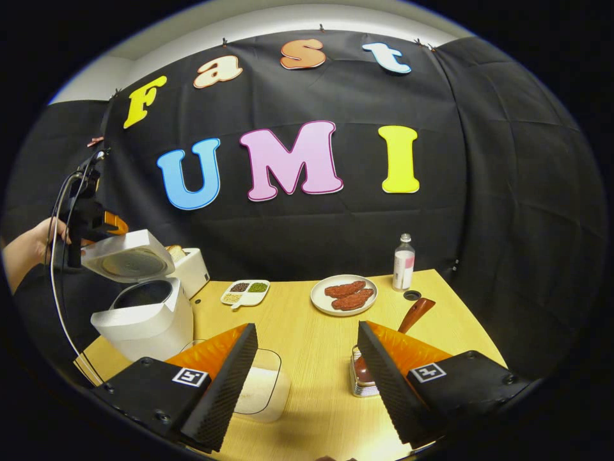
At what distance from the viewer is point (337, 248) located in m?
0.785

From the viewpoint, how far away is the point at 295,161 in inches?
27.97

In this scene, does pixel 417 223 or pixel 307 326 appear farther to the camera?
pixel 417 223

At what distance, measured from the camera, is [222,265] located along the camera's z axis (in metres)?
0.821

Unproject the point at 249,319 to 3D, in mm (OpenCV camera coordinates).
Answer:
(-163, 287, 516)

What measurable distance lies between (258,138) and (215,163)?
0.661 ft

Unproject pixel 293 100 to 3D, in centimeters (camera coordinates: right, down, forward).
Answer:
(-5.0, -57.3, 64.7)

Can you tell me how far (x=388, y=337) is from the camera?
10.5 centimetres

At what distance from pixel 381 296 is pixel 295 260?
14.86 inches

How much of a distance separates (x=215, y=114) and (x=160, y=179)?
1.310 ft

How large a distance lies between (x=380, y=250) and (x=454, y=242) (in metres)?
0.389

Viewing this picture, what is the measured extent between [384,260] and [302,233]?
357mm

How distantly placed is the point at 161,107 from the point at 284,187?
80.4 centimetres

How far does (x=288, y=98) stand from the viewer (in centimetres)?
64.3

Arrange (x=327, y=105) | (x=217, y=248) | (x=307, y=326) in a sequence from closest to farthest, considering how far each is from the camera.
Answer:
(x=307, y=326) → (x=327, y=105) → (x=217, y=248)

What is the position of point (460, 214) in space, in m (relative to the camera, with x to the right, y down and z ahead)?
(0.697, -0.089, 0.739)

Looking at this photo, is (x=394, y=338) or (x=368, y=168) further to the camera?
(x=368, y=168)

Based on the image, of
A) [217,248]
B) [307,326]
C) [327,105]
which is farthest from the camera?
[217,248]

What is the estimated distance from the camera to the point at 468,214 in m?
0.713

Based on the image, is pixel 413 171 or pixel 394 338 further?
pixel 413 171

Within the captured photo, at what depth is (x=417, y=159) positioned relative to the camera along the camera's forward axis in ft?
2.287

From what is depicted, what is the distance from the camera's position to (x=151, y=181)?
28.14 inches

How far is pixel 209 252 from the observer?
80.5 centimetres
